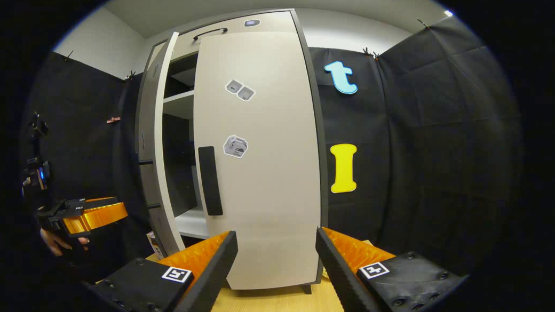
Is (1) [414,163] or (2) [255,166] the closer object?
(2) [255,166]

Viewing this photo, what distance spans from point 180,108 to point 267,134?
0.35 meters

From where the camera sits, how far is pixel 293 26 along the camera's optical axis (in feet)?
1.14

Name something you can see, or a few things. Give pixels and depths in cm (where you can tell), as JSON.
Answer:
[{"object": "wooden table", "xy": [276, 305]}, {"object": "dark handle", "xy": [209, 181], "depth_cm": 33.0}, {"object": "tall pale cabinet", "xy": [248, 23]}, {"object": "small box", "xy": [153, 242], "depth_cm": 38.2}]

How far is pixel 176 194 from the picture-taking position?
538 mm

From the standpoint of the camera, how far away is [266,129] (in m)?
0.35

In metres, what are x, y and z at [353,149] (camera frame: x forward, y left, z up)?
(0.931, -0.442, 0.042)

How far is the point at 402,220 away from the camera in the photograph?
30.33 inches

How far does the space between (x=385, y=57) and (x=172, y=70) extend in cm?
127.9

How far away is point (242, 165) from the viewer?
347 millimetres

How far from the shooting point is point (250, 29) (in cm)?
35.9

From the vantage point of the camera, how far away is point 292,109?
1.154 ft

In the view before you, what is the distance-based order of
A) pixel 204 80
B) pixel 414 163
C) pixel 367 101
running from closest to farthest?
pixel 204 80
pixel 414 163
pixel 367 101

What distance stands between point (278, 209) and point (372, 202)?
85.2 centimetres

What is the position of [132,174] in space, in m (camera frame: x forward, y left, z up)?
(0.774, 0.906, -0.134)

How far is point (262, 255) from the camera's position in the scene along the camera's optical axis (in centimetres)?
35.8

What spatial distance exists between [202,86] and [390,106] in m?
1.05

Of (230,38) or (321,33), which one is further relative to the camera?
(321,33)
